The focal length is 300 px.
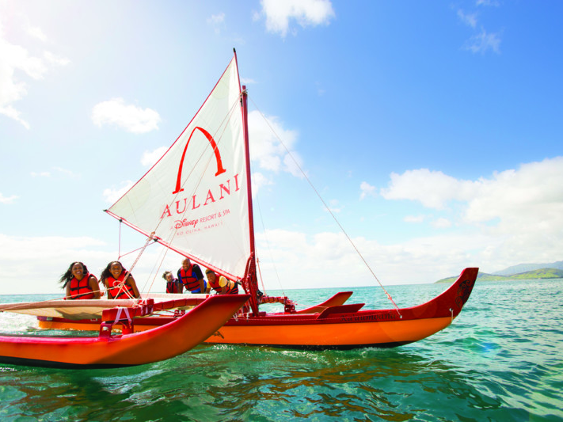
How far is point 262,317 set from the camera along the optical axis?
8238 millimetres

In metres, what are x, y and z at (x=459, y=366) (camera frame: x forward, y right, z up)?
(6.58, 3.84, -3.37)

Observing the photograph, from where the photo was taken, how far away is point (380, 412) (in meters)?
4.37

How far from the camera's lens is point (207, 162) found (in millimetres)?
9927

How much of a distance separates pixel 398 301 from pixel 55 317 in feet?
89.9

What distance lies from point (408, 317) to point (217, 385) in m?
4.62

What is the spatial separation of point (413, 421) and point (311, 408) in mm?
1392

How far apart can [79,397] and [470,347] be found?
9.30 meters

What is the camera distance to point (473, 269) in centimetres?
725

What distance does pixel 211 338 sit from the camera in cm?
848

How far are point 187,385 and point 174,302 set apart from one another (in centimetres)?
168

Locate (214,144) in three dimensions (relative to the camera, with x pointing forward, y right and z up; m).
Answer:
(9.96, -2.25, 2.20)

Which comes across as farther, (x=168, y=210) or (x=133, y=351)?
(x=168, y=210)

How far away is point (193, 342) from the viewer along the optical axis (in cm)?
512

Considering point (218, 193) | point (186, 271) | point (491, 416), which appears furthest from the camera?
point (186, 271)

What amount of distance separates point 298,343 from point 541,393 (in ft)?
15.5

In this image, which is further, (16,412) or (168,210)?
(168,210)

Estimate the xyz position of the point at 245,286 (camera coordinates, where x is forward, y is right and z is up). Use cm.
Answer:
(819, -101, -206)

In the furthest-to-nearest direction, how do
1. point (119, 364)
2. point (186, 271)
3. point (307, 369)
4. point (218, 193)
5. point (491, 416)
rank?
point (186, 271) → point (218, 193) → point (307, 369) → point (119, 364) → point (491, 416)

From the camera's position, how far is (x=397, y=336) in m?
7.31

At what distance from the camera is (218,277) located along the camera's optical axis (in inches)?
411

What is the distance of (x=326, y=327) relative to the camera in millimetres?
7527
